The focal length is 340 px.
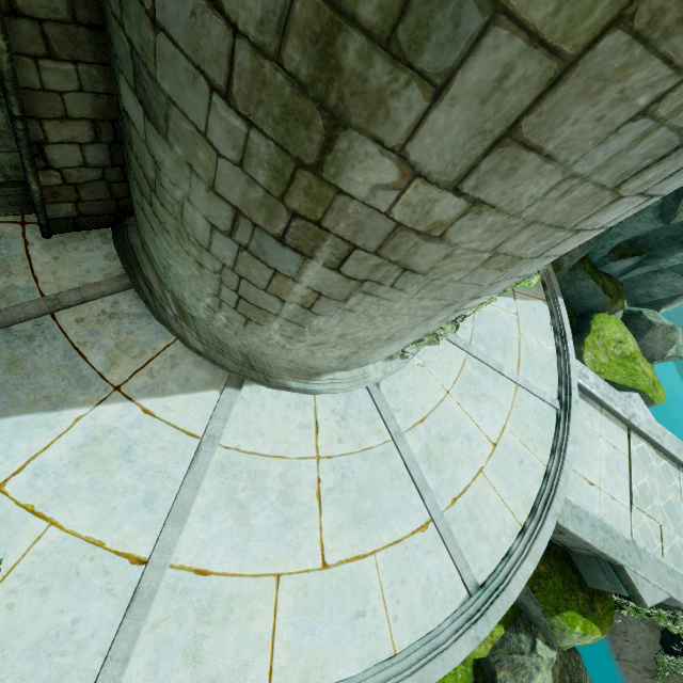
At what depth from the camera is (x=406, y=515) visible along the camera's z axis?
18.0 feet

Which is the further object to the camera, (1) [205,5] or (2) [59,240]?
(2) [59,240]

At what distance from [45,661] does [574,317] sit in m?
13.4

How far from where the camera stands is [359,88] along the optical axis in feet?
5.65

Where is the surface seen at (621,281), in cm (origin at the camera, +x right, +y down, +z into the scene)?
(974, -210, 1188)

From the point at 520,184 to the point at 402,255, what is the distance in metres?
0.92

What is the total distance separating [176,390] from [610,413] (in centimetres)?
1013

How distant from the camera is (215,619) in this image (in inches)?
159

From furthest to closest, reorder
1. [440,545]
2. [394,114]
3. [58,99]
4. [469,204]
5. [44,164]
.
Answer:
[440,545]
[44,164]
[58,99]
[469,204]
[394,114]

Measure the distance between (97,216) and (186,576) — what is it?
4894 mm

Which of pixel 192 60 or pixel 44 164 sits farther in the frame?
pixel 44 164

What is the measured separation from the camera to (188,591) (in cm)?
402

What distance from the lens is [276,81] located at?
1874mm

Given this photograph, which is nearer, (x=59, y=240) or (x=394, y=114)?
(x=394, y=114)

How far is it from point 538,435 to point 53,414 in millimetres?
8447

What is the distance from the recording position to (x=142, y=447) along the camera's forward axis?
4328mm

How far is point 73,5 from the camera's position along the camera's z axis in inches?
110

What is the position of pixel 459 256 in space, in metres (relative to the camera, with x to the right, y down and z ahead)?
(0.92, -0.66, 2.67)

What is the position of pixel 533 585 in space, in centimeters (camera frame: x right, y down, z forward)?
(416, 530, 742)

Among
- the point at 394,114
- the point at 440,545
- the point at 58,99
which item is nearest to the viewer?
the point at 394,114

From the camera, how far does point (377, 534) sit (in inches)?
204

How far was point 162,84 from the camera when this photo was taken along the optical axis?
2.36m

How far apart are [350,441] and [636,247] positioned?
10.7 metres
